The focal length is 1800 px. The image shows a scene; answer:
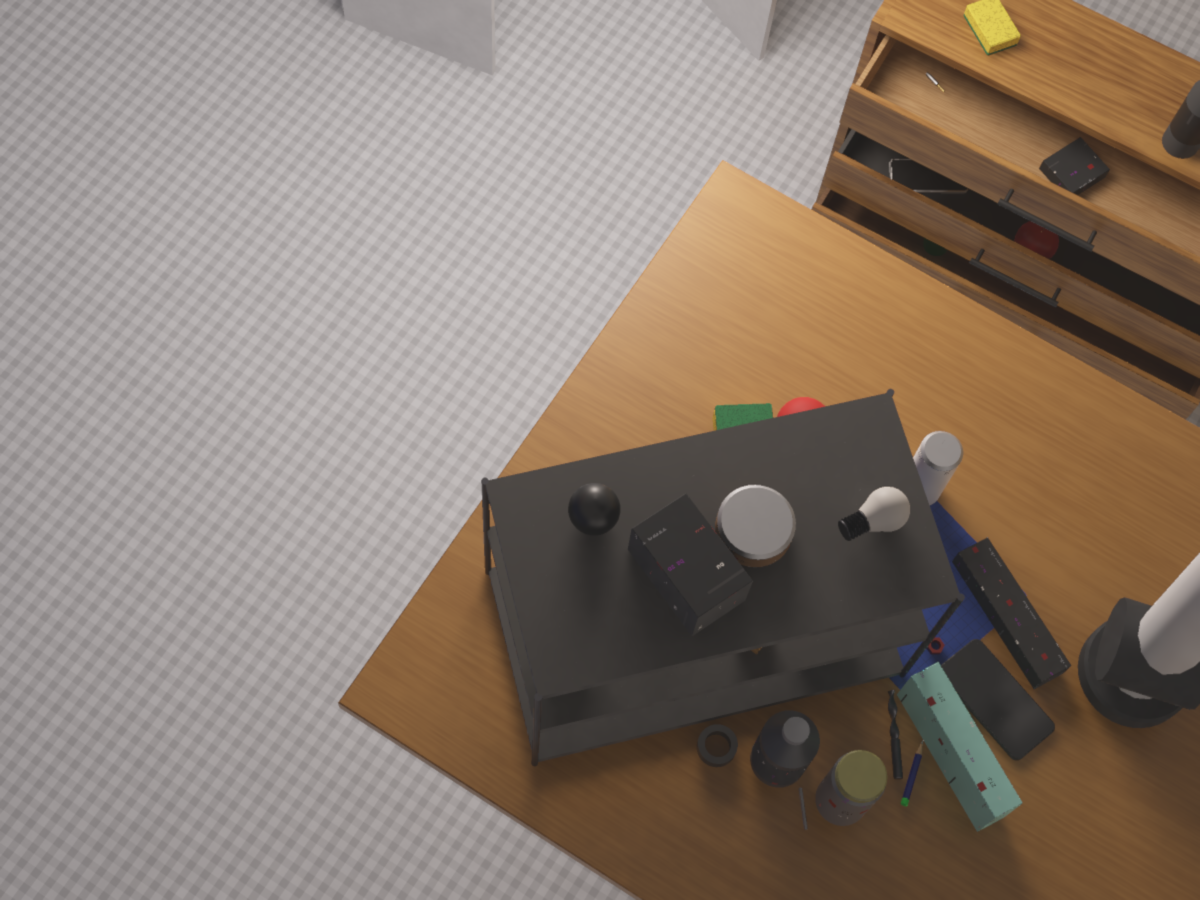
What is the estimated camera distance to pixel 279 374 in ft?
11.05

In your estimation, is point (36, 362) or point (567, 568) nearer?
point (567, 568)

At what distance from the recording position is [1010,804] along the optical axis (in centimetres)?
210.2

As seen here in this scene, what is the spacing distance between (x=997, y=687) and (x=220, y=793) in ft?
4.72

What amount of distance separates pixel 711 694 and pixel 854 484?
1.205 feet

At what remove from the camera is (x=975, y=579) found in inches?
89.01

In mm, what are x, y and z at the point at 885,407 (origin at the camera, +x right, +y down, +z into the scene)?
(322, -48, 2036)

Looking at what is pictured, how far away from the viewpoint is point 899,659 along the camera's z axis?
224.0 cm

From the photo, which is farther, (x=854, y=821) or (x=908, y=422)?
(x=908, y=422)

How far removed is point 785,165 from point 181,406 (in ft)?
4.16

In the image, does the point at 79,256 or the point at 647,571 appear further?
the point at 79,256

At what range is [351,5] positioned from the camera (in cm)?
361.5

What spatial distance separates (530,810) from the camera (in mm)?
2163

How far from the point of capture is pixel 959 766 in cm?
213.4

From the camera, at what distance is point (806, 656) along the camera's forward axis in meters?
2.08

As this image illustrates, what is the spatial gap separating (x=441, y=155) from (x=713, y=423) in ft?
4.60

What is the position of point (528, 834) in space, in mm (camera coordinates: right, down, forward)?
(-122, 654, 3067)
